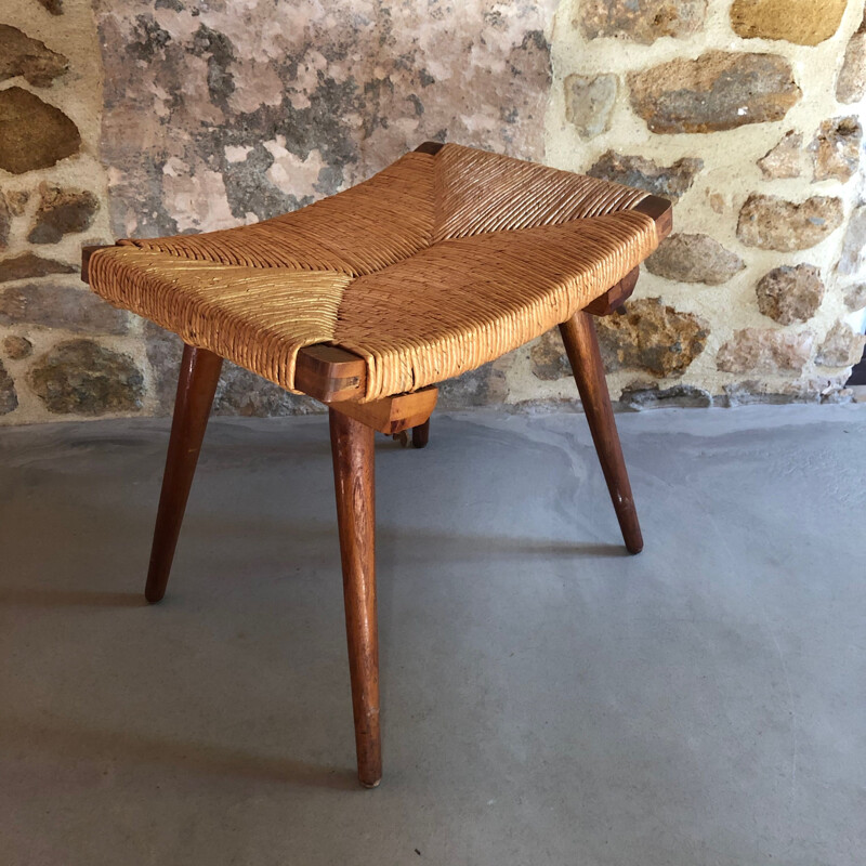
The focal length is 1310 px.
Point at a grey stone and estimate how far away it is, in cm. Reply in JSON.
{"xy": [714, 92], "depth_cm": 164.7}
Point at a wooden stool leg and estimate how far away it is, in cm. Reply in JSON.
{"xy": [359, 578], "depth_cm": 112.4}
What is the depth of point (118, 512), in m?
1.581
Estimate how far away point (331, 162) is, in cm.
165.9
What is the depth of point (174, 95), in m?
1.590
